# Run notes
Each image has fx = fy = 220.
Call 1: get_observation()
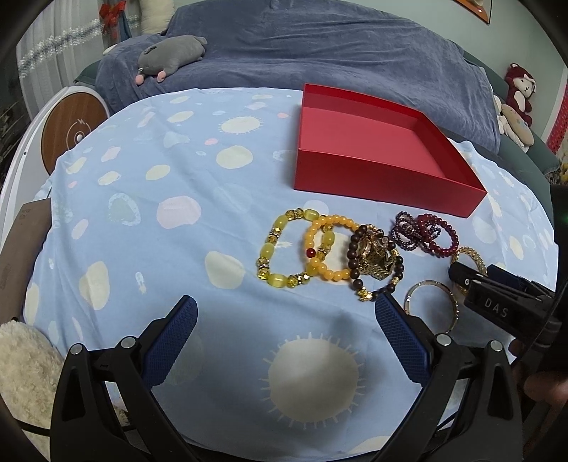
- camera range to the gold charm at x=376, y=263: 16.8 cm
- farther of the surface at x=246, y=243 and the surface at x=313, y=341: the surface at x=246, y=243
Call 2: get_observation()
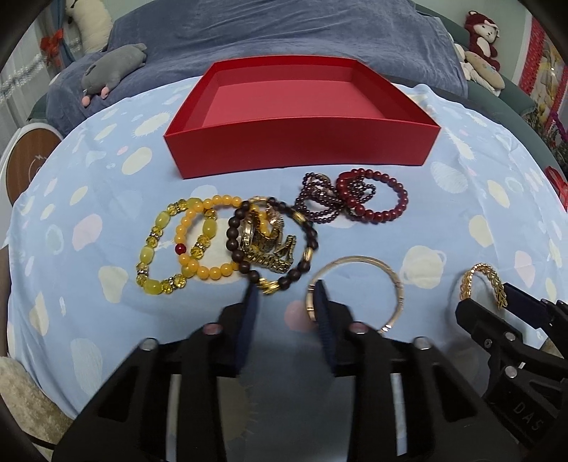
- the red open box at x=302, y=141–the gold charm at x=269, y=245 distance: 8.6 cm
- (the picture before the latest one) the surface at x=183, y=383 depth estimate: 10.7 cm
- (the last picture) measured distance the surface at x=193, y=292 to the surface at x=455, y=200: 23.7 cm
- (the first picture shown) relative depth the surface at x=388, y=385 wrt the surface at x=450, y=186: -7.2 cm
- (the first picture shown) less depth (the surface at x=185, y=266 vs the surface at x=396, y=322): the surface at x=396, y=322
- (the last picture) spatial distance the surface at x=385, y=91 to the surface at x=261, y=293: 28.4 cm
